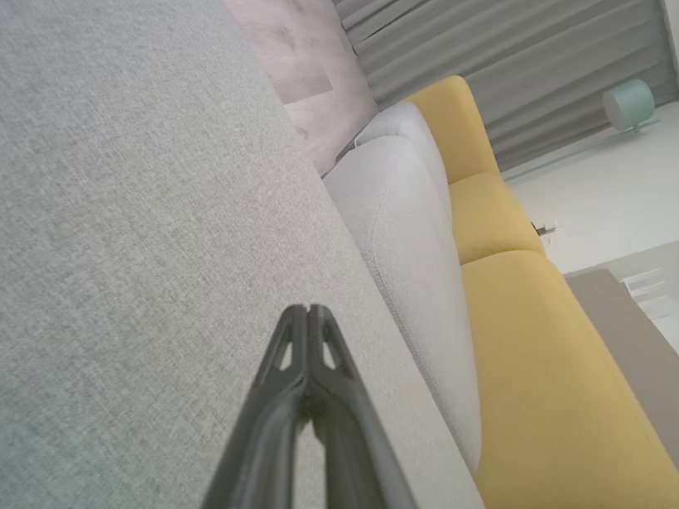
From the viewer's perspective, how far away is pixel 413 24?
3285mm

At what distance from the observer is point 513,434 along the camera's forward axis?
2.892 ft

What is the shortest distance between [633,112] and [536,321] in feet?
7.723

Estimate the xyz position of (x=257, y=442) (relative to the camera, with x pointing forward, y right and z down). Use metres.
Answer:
(0.061, -0.013, 0.030)

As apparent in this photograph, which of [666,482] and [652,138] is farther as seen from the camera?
[652,138]

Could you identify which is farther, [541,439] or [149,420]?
[541,439]

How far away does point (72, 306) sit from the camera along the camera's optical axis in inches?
4.84

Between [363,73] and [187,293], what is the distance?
3.623 metres

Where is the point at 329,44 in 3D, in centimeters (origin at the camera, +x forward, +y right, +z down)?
(257.8, -6.9, -128.8)

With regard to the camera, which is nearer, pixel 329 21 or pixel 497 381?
pixel 497 381

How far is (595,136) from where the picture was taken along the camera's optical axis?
3.356 metres

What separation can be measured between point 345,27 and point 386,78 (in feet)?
1.652

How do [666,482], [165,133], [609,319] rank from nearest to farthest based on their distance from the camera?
1. [165,133]
2. [666,482]
3. [609,319]

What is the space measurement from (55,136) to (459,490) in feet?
1.472

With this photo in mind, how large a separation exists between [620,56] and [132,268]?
398.1cm

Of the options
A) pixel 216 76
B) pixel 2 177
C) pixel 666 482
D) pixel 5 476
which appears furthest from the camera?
pixel 666 482

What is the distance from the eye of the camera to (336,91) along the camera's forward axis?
2.306 m

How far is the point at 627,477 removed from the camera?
720mm

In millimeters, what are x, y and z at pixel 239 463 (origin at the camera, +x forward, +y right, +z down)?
(58, -15, 32)

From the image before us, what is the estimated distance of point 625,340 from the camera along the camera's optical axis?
1.407 metres

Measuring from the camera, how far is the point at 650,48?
10.250 feet

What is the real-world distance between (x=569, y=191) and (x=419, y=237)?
7.397 ft

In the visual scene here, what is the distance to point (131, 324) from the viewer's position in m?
0.139
